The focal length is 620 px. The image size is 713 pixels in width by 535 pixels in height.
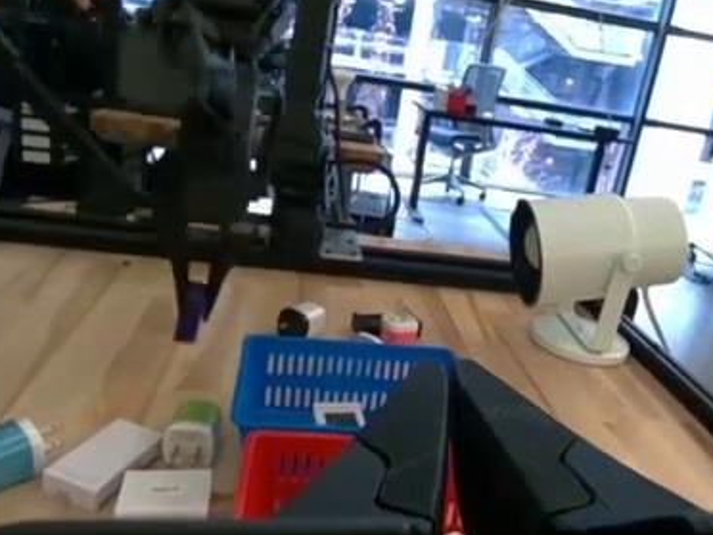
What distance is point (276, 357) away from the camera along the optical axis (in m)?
0.450

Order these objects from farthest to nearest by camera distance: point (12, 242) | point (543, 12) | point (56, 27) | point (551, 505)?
point (543, 12)
point (56, 27)
point (12, 242)
point (551, 505)

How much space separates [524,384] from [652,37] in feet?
14.310

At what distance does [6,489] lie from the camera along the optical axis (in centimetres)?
35.5

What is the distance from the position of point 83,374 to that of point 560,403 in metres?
0.381

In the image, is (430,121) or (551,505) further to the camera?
(430,121)

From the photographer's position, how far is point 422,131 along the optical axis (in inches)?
164.14

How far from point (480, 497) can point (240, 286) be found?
0.613 meters

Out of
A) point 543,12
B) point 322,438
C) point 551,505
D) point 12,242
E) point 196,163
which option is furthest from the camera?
point 543,12

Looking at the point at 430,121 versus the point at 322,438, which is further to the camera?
the point at 430,121

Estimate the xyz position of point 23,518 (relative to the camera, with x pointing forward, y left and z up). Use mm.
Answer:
(337, 176, -133)

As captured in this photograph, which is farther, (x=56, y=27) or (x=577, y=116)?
(x=577, y=116)

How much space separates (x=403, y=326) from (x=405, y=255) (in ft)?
0.806

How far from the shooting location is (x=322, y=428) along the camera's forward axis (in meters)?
0.348

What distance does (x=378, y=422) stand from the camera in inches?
3.13

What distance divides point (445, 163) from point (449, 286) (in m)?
3.629

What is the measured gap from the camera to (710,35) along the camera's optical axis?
13.433ft

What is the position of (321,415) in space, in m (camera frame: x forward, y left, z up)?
(0.439, 0.024, -0.104)

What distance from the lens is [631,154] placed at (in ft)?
14.085

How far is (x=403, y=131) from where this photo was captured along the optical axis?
4.278 m

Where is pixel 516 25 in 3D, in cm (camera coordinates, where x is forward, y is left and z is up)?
(412.7, -107.2, 160.7)

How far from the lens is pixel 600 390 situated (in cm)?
55.0

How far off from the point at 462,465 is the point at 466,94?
426.3 cm
